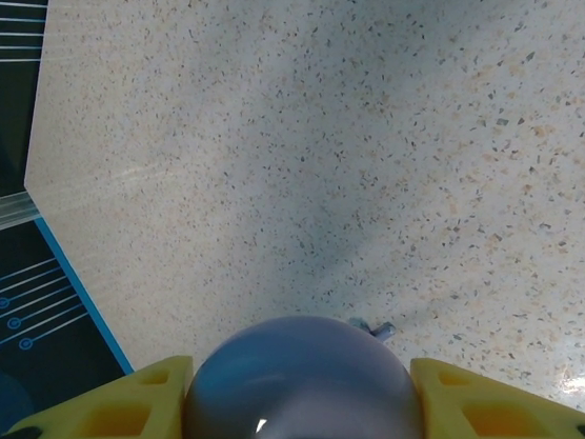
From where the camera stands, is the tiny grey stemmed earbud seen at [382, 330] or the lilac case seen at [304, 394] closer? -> the lilac case
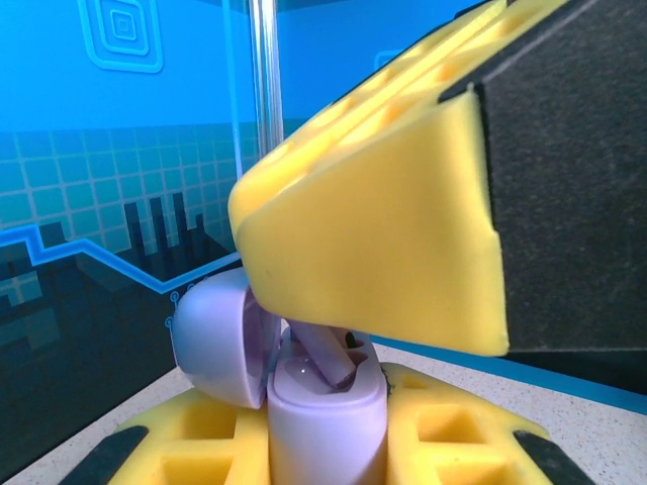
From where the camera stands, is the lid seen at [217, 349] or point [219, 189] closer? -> the lid seen at [217, 349]
